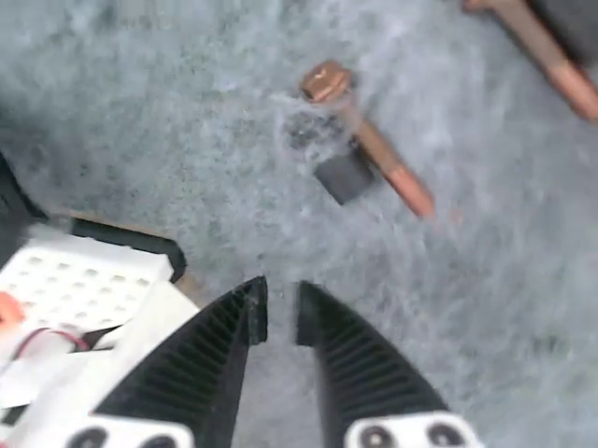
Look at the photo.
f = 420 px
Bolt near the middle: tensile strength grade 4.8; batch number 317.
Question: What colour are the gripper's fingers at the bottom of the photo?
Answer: They are black.

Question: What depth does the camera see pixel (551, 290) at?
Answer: The estimated depth of pixel (551, 290) from the camera is 198 millimeters.

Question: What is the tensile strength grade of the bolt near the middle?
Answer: Grade 4.8

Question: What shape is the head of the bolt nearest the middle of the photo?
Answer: It is hexagonal.

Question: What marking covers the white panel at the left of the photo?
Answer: It has rows of small, evenly spaced dots.

